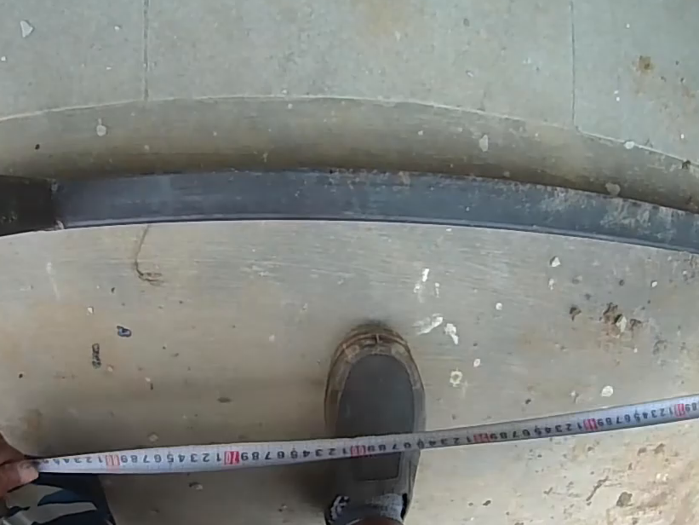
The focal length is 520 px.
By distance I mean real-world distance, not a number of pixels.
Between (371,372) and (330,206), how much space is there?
17.1 cm

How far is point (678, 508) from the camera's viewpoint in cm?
67.6

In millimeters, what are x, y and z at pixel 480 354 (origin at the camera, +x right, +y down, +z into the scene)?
(139, 91, 531)

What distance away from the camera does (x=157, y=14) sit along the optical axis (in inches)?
15.74

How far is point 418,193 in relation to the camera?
38.1 cm

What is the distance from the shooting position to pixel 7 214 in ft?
0.86

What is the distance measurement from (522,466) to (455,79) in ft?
1.46

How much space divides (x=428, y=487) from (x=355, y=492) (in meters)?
0.16

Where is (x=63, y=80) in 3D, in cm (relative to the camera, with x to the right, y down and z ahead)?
(-24.1, -17.4, 39.6)

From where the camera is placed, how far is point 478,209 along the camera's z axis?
1.285 feet

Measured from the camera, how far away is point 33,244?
16.93 inches

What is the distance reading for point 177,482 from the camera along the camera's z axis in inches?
20.63

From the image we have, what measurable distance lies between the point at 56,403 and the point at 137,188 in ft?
0.94

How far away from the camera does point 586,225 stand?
16.01 inches

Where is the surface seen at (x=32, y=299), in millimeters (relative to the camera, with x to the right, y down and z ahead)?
(-306, 26, 442)

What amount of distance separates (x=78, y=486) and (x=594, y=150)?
2.042 feet

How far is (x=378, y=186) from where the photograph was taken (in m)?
0.38
